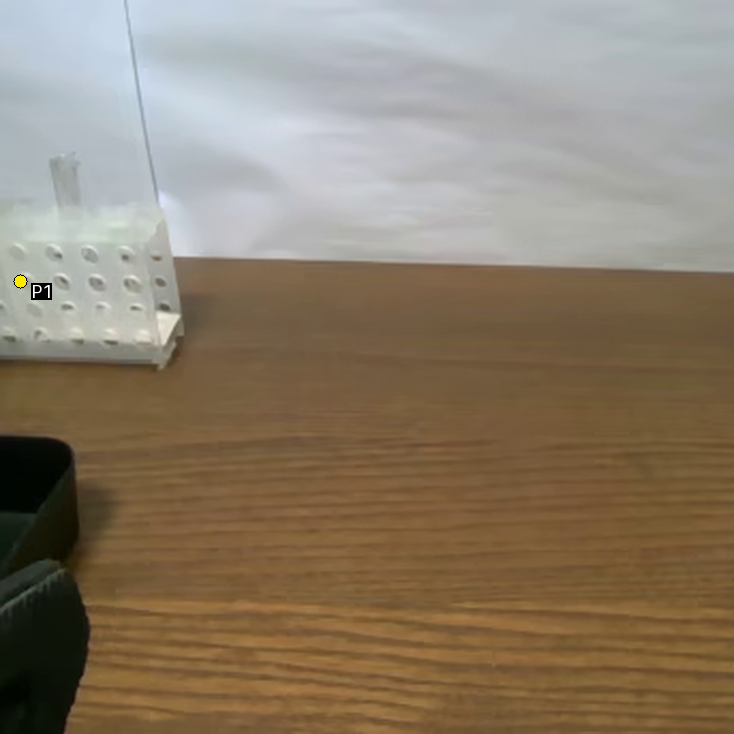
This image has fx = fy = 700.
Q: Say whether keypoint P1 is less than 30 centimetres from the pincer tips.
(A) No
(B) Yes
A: (A)
